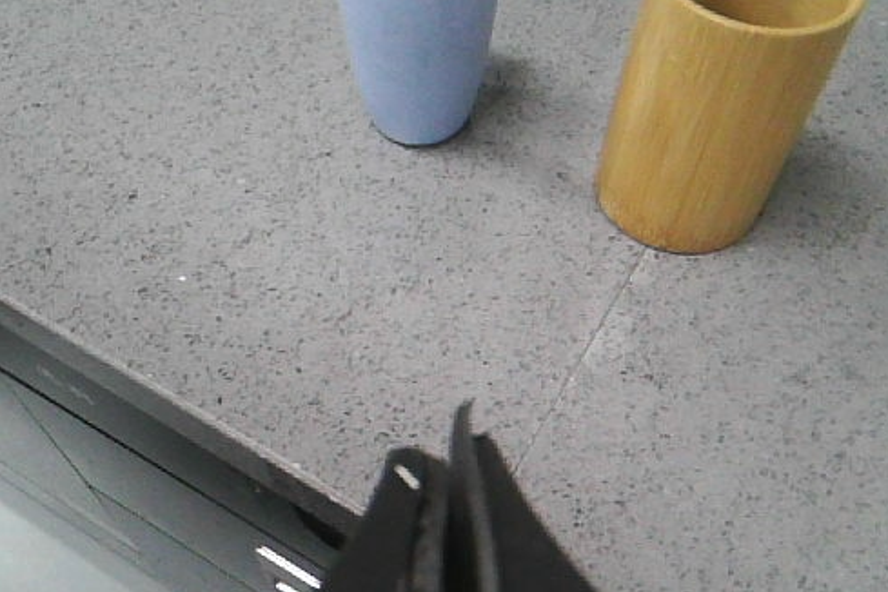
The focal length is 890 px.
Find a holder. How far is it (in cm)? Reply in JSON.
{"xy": [725, 78], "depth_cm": 33.7}
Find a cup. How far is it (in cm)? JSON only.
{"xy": [413, 17], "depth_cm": 38.1}
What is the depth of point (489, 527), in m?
0.090
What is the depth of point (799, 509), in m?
0.351
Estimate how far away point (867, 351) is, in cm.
39.3
